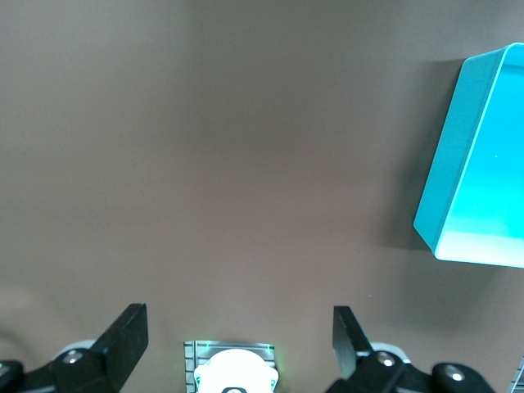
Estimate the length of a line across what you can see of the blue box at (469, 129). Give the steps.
Physical span ≈ 32.1 cm
Endpoints: (469, 58), (469, 261)
Span in pixels = 261 − 58 = 203 px
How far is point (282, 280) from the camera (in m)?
0.637
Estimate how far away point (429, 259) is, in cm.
62.7
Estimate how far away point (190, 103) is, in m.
0.518
